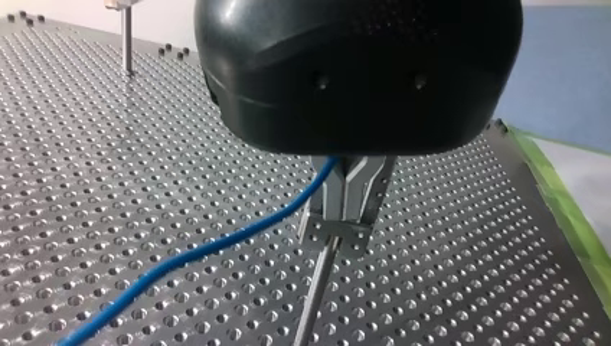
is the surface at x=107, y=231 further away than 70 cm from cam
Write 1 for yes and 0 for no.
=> 0
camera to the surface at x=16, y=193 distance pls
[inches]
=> 14 in.
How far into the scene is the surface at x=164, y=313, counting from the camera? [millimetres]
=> 278 mm.
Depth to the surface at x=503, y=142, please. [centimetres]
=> 66 cm.
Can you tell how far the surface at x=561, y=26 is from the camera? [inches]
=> 38 in.
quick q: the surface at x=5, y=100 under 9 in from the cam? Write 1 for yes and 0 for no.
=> 0
